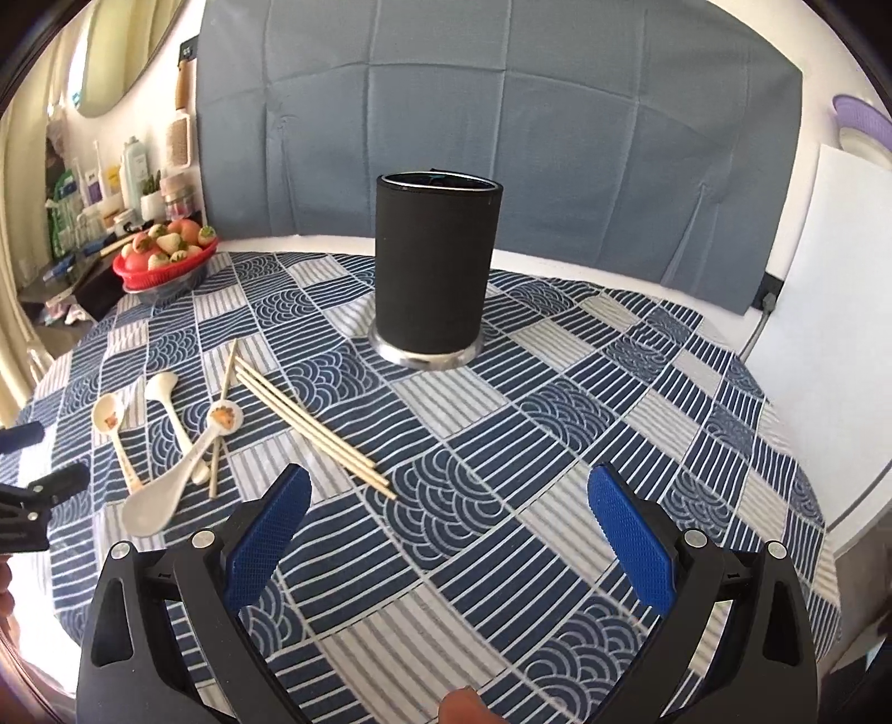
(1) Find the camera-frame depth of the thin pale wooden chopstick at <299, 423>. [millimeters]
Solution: Along the camera's viewing axis, the thin pale wooden chopstick at <299, 423> is 246 millimeters out.
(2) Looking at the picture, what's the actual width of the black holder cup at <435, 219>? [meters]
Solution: The breadth of the black holder cup at <435, 219> is about 0.096 meters.
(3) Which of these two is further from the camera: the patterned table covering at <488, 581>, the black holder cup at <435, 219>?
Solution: Measured from the camera, the farther of the patterned table covering at <488, 581> and the black holder cup at <435, 219> is the black holder cup.
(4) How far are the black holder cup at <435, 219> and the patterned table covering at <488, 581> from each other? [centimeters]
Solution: Taking depth into account, the black holder cup at <435, 219> and the patterned table covering at <488, 581> are 24.3 centimeters apart.
